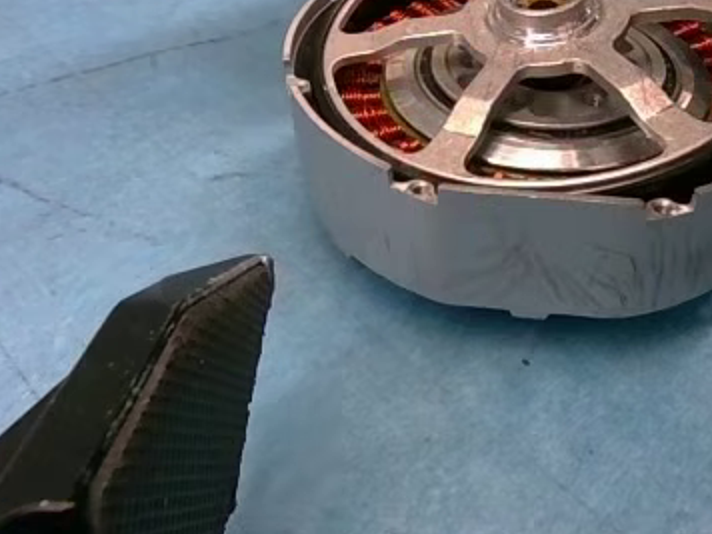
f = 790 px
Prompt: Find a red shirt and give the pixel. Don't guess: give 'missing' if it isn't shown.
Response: missing

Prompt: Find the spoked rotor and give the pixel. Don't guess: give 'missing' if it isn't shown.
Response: 547,51

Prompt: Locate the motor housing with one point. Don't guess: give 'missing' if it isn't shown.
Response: 531,231

